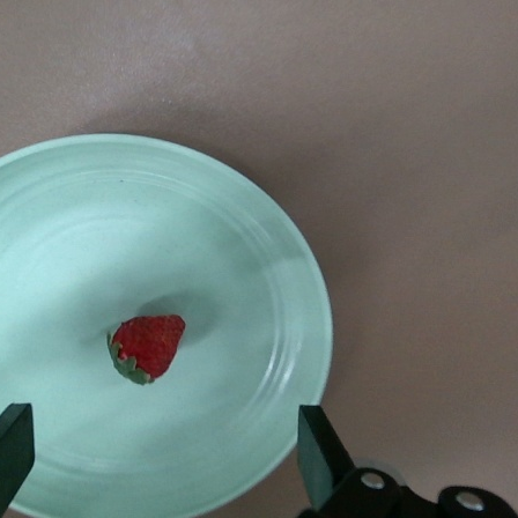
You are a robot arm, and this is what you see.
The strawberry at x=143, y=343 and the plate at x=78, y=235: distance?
58 mm
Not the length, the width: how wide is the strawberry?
38 mm
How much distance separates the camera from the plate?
208 mm
